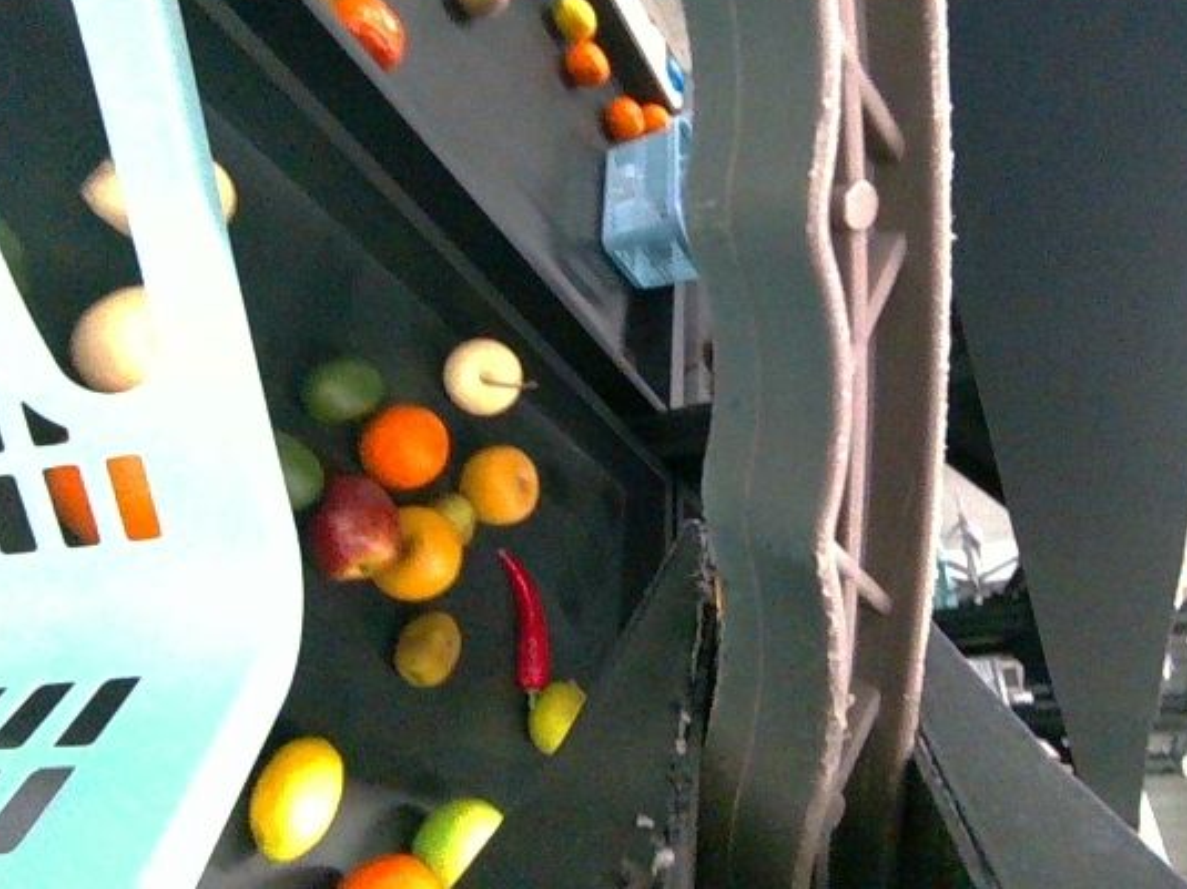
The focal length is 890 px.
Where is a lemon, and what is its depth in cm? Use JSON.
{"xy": [296, 794], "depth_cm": 63.2}
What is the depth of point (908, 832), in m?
0.068
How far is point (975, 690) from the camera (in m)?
0.071
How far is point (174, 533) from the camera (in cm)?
23.9
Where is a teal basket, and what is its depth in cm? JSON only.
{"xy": [134, 661], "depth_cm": 22.9}
